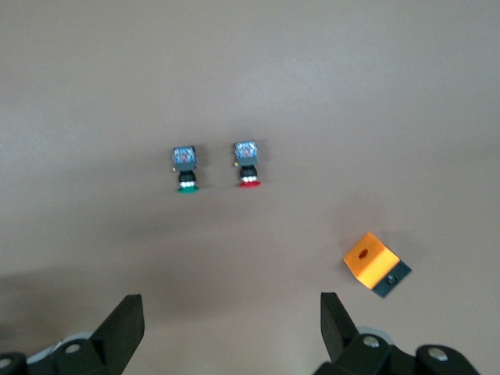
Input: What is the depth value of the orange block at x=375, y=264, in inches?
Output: 19.5 in
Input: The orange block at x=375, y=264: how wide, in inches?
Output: 3.6 in
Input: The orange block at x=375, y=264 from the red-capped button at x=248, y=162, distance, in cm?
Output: 26.9 cm
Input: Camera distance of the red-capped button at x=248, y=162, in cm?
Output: 50.1 cm
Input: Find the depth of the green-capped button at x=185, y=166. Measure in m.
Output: 0.501 m
